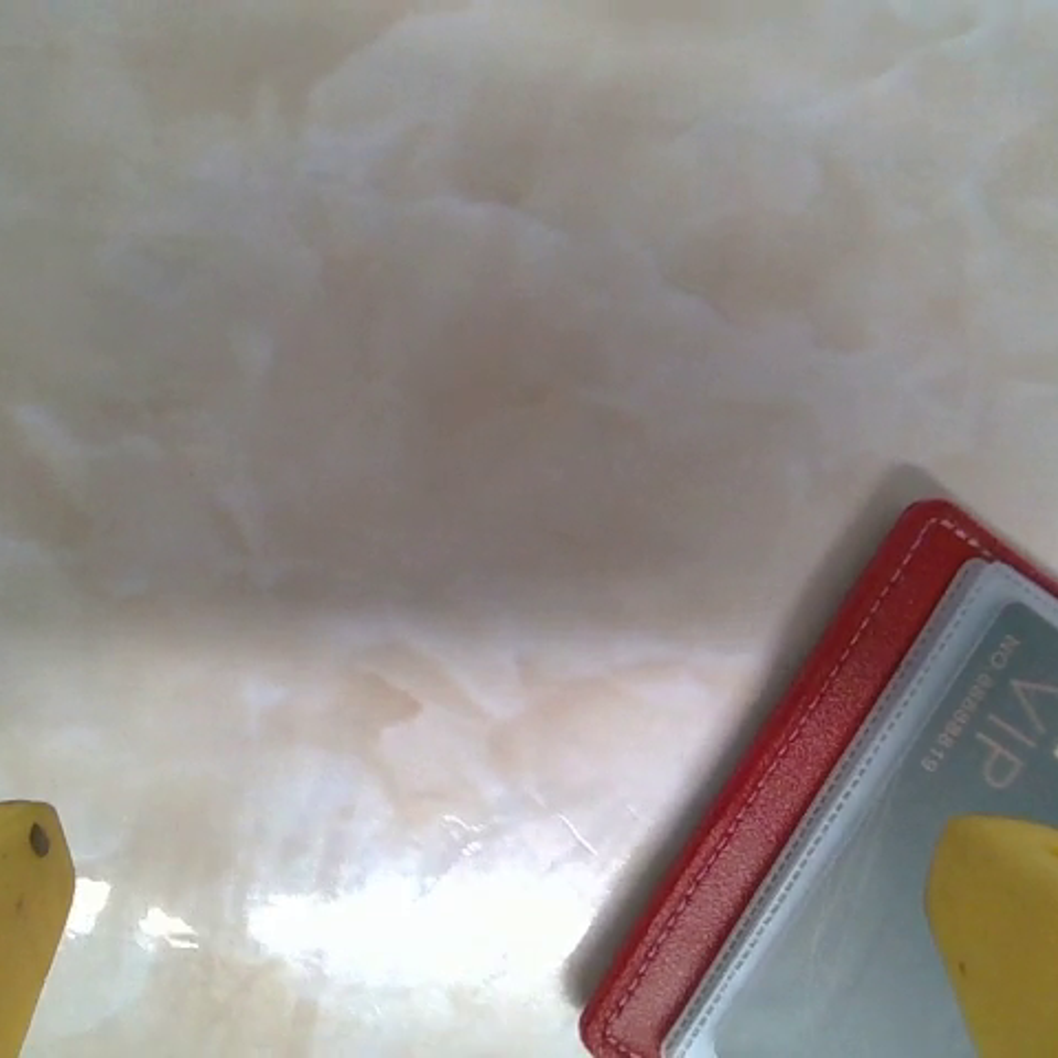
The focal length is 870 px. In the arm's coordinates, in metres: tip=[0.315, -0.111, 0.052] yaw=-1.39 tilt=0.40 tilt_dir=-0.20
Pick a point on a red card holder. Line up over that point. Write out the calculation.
Red card holder: pixel (675, 942)
Where the gripper would land: (456, 732)
Error right in the picture ≈ 0.036 m
Error up in the picture ≈ -0.036 m
Picture right, in the arm's axes = (cos(yaw), sin(yaw)) = (cos(-1.39), sin(-1.39)) = (0.180, -0.984)
Picture up, in the arm's axes = (-sin(yaw), cos(yaw)) = (0.984, 0.180)
Move = error right × picture right + error up × picture up = 0.036 × (0.180, -0.984) + (-0.036) × (0.984, 0.180) = (-0.029, -0.042) m
Target = tip + move = (0.315, -0.111) + (-0.029, -0.042) = (0.286, -0.153) m
Distance to move = √((-0.029)² + (-0.042)²) = 0.051 m
Already lined up (within 0.02 m)? 0.051 ≥ 0.02, so no
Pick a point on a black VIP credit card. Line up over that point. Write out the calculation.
Black VIP credit card: pixel (1043, 726)
Where the gripper would land: (456, 732)
Error right in the picture ≈ 0.096 m
Error up in the picture ≈ 0.000 m
Picture right, in the arm's axes = (cos(yaw), sin(yaw)) = (cos(-1.39), sin(-1.39)) = (0.180, -0.984)
Picture up, in the arm's axes = (-sin(yaw), cos(yaw)) = (0.984, 0.180)
Move = error right × picture right + error up × picture up = 0.096 × (0.180, -0.984) + 0.000 × (0.984, 0.180) = (0.017, -0.094) m
Target = tip + move = (0.315, -0.111) + (0.017, -0.094) = (0.332, -0.205) m
Distance to move = √(0.017² + (-0.094)²) = 0.096 m
Already lined up (within 0.02 m)? 0.096 ≥ 0.02, so no
